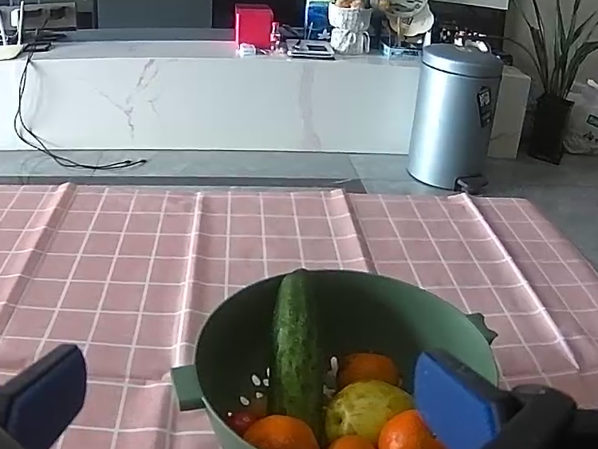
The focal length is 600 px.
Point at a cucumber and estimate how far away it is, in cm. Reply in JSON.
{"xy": [294, 392], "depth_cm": 36.6}
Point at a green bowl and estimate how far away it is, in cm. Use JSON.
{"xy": [361, 309], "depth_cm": 44.5}
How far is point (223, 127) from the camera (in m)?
1.859
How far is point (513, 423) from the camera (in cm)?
7.8
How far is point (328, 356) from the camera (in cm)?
45.9
